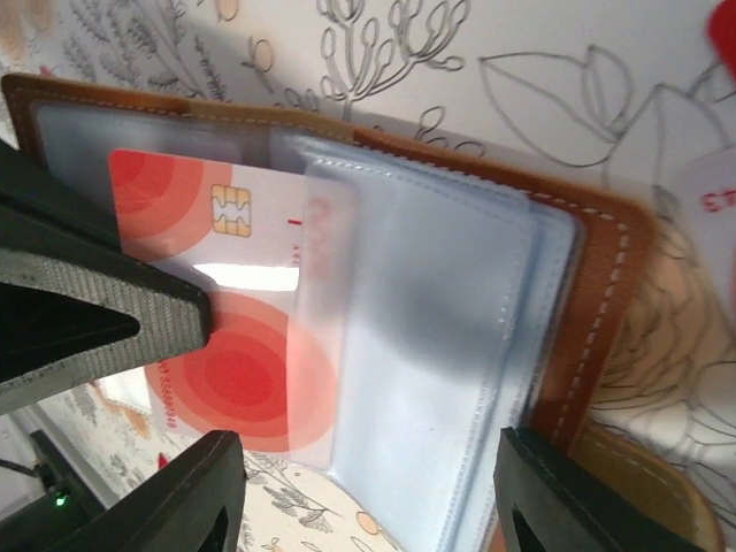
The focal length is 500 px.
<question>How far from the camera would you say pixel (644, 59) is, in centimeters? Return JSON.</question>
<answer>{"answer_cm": 6.7}</answer>
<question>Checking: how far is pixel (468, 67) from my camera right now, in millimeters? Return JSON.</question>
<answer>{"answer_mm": 83}</answer>
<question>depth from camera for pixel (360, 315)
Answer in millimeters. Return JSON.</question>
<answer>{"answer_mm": 109}</answer>
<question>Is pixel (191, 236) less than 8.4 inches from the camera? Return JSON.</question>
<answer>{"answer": true}</answer>
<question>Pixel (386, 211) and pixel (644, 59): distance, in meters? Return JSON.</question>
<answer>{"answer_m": 0.047}</answer>
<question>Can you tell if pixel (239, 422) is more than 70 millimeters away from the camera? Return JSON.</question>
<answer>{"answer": true}</answer>
